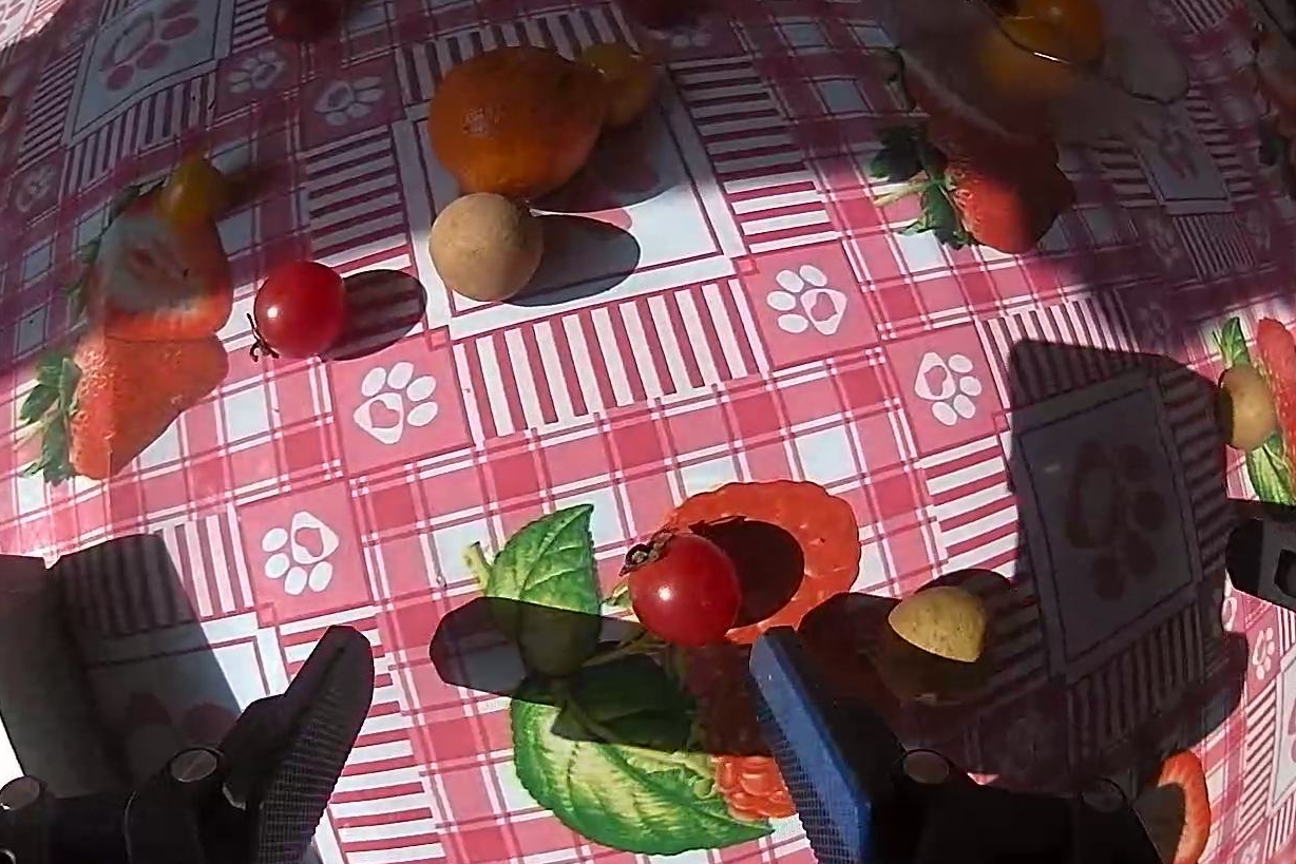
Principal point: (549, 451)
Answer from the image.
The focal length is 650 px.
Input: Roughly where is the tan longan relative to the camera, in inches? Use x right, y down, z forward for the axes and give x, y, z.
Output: (2.8, 1.2, 4.3)
